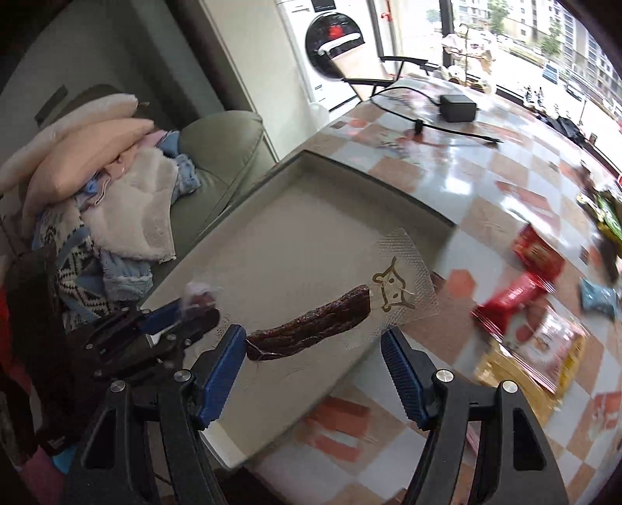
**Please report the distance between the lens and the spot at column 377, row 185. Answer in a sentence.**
I'd say 231 millimetres.

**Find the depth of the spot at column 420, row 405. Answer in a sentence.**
That's 64 millimetres.

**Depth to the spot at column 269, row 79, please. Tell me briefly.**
Close to 706 millimetres.

